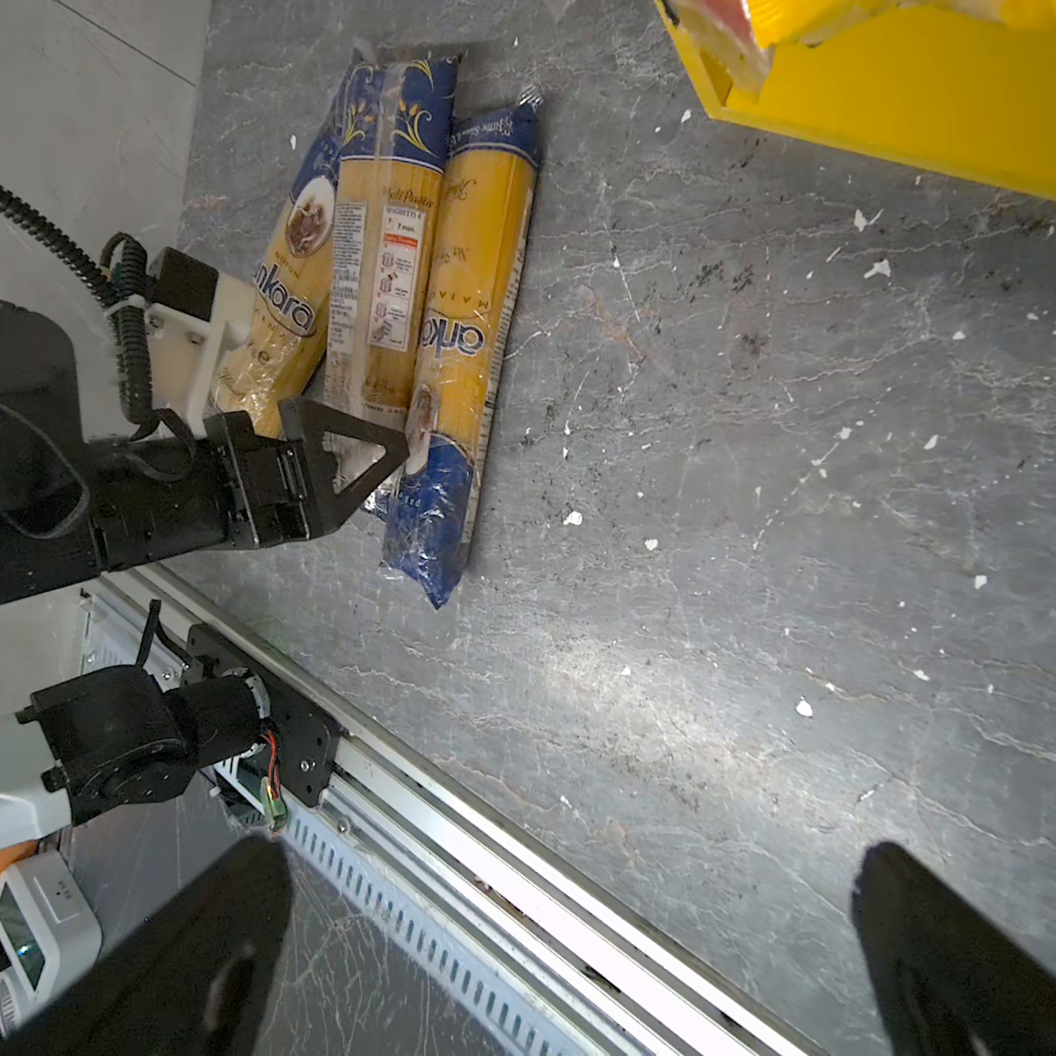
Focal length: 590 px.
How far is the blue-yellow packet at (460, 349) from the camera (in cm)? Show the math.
Real size ≈ 5.3 cm
Endpoints: (420, 343), (501, 356)
Apparent size = sqrt((501 - 420)^2 + (356 - 343)^2) = 82 px
Depth = focal length * real size / apparent size = 590 * 5.3 / 82 = 38.1 cm
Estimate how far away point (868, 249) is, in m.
0.281
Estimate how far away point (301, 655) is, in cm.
48.5
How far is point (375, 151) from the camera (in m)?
0.369
